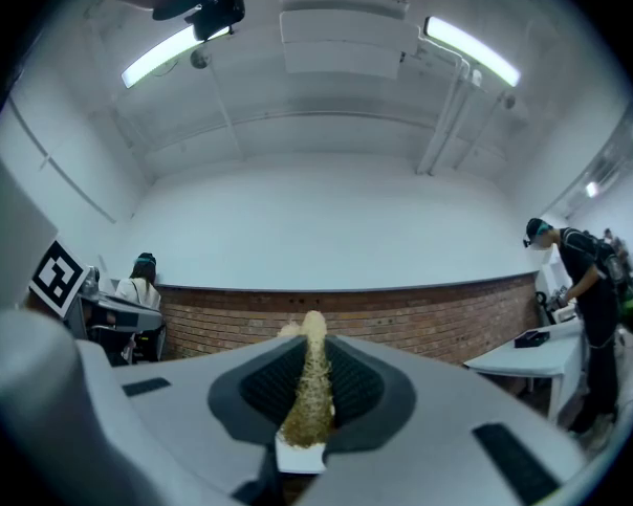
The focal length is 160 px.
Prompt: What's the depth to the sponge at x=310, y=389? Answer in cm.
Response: about 8.8 cm

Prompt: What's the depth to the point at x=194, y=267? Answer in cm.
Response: about 110.3 cm

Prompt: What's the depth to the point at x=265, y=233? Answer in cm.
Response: about 122.7 cm

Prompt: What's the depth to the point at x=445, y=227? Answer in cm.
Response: about 124.5 cm

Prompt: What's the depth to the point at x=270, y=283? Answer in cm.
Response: about 104.6 cm

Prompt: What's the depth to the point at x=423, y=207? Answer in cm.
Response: about 134.5 cm

